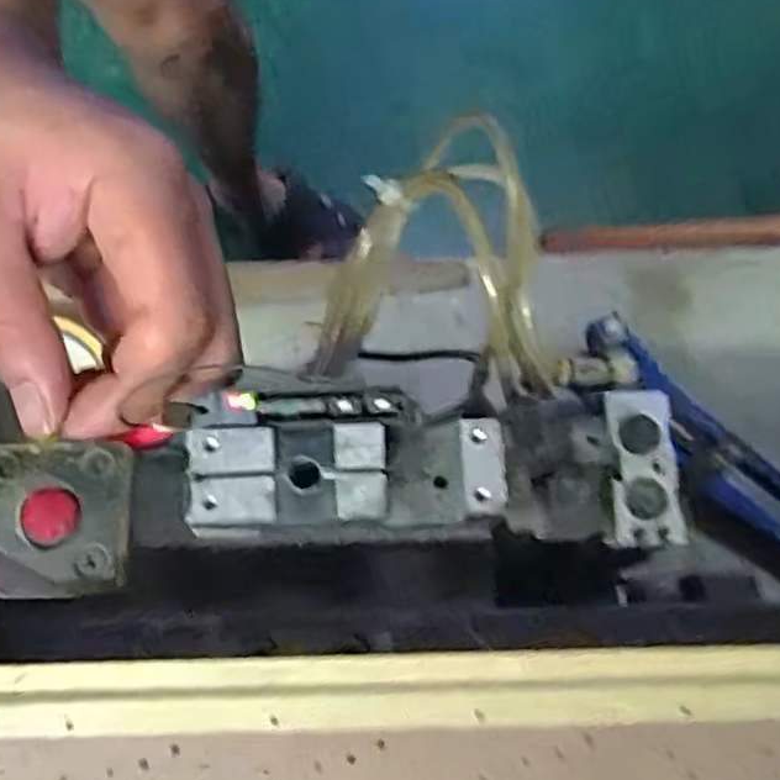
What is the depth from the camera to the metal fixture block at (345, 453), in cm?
20.6
